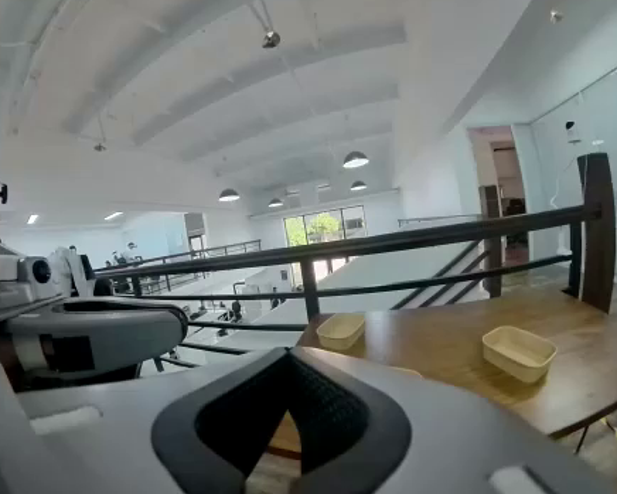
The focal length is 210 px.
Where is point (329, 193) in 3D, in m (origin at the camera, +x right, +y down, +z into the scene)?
(0.546, -1.413, 5.533)

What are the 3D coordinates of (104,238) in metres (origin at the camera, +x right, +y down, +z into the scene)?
(-4.787, -0.199, 3.797)

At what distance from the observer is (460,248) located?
6.744 feet

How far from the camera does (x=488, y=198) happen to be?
1799mm

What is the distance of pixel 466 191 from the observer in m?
2.701

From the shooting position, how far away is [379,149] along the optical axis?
5268 mm

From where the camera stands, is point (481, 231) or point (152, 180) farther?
point (152, 180)

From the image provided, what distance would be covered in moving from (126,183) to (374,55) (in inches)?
207.66

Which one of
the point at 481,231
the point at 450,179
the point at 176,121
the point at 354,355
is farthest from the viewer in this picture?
the point at 176,121

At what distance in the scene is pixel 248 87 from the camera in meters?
2.909

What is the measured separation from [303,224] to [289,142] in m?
2.092

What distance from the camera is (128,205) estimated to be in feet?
12.185

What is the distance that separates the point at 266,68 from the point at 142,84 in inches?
74.66

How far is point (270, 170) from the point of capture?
5.641 metres

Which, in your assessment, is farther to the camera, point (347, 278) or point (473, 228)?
point (347, 278)

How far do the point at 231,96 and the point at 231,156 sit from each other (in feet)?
6.360

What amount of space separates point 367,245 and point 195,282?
5.617 meters

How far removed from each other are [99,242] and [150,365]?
4.287m

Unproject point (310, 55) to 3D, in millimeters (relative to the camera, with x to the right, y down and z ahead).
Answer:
(74, -2760, 2490)

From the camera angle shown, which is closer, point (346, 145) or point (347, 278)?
point (347, 278)

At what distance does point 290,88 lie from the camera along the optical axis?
10.240 ft

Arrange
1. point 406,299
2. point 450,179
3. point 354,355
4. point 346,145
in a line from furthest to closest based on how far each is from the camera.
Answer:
point 346,145 → point 450,179 → point 406,299 → point 354,355

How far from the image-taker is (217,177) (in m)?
5.492
